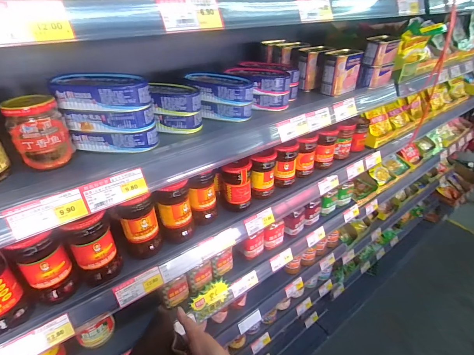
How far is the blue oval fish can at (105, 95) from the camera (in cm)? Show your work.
Edge pixels: (51, 92), (149, 92)
Actual span ≈ 14.0 cm
Span in pixels = 149 - 51 = 98 px
Focal length ≈ 280 px
Depth = focal length · actual span / span in pixels = 280 · 14.0 / 98 = 40.0 cm
